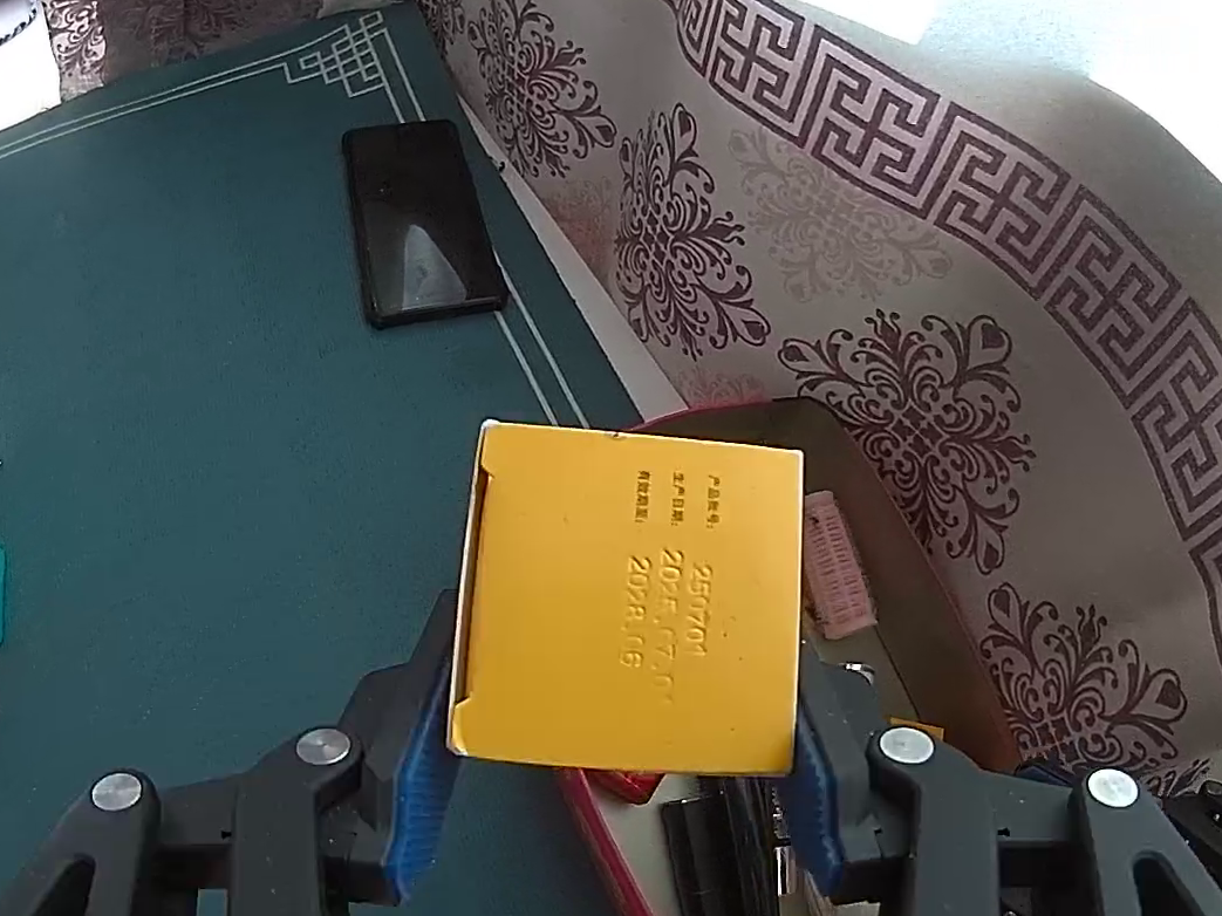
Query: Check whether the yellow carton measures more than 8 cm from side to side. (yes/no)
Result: no
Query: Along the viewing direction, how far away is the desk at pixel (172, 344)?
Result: around 32.9 cm
